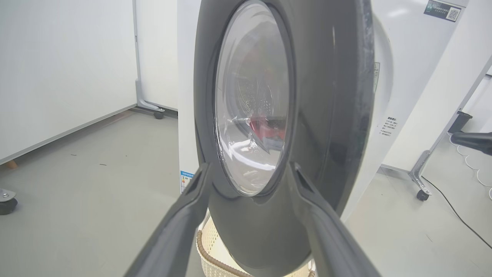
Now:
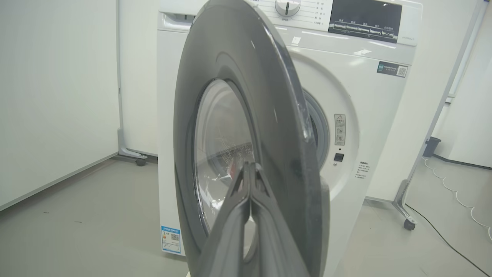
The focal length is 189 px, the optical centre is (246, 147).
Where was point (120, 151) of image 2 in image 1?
[138, 102]
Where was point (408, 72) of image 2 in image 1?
[460, 16]
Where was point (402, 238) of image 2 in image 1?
[412, 207]
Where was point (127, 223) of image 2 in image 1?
[147, 169]
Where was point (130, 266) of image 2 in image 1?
[151, 204]
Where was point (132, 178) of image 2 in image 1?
[150, 129]
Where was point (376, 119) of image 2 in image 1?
[414, 69]
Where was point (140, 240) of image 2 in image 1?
[159, 183]
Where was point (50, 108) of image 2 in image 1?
[69, 53]
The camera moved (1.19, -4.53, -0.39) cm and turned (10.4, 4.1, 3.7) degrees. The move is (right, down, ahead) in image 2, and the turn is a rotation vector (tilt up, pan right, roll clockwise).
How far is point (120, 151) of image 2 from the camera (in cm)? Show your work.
Same point in image 1: (138, 102)
Lens distortion: small
Corrected for the turn = (138, 102) rotated by (-10.4, -4.1, -3.7) degrees = (120, 143)
Shift in y = 143 - 151 = -8 px, too small to triangulate
Depth ≈ 122.7 cm
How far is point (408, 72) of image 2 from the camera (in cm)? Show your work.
Same point in image 1: (460, 16)
Lens distortion: too large to triangulate
Depth ≈ 40.4 cm
